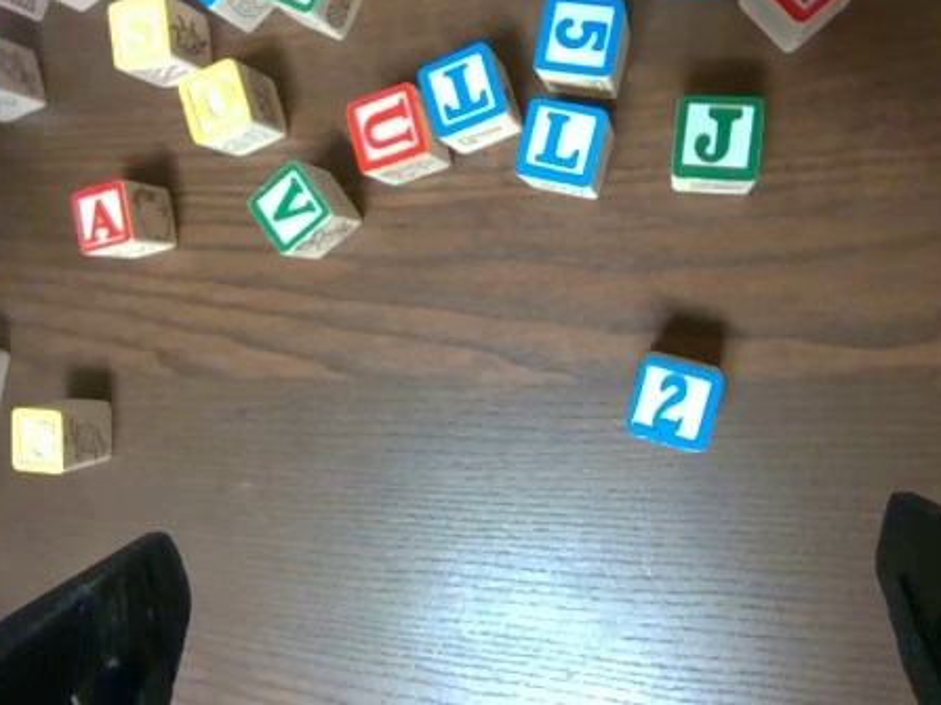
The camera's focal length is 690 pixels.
State the gripper-frame displacement from the fingertips to the yellow block at (213, 95).
Options: left by 5.1in; up by 1.5in; forward by 9.2in | right by 5.1in; up by 1.5in; forward by 9.2in | right by 5.1in; down by 1.5in; forward by 9.2in | left by 5.1in; down by 1.5in; forward by 9.2in
left by 5.1in; up by 1.5in; forward by 9.2in
